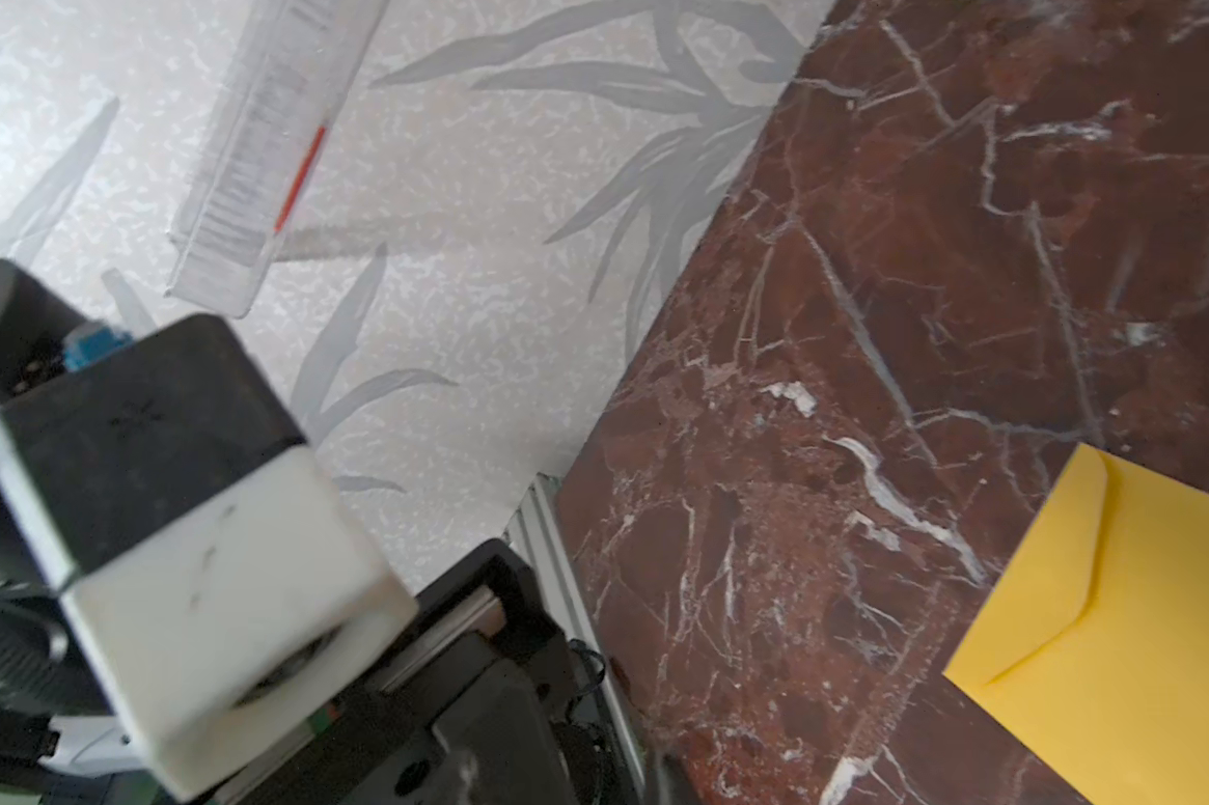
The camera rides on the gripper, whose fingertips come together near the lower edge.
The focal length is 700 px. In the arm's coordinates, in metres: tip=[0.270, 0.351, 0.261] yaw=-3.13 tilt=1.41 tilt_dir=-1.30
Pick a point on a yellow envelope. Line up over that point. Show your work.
Yellow envelope: at (1192, 650)
Going straight down, the gripper lands at: (560, 780)
Error right in the picture ≈ 0.009 m
Error up in the picture ≈ 0.081 m
Picture right, in the arm's axes = (cos(yaw), sin(yaw)) = (cos(-3.13), sin(-3.13)) = (-1.000, -0.012)
Picture up, in the arm's axes = (-sin(yaw), cos(yaw)) = (0.012, -1.000)
Move = error right × picture right + error up × picture up = 0.009 × (-1.000, -0.012) + 0.081 × (0.012, -1.000) = (-0.008, -0.081) m
Target = tip + move = (0.270, 0.351) + (-0.008, -0.081) = (0.262, 0.270) m
Distance to move = √((-0.008)² + (-0.081)²) = 0.081 m
Lined up before the move (within 0.02 m)? 0.081 ≥ 0.02, so no
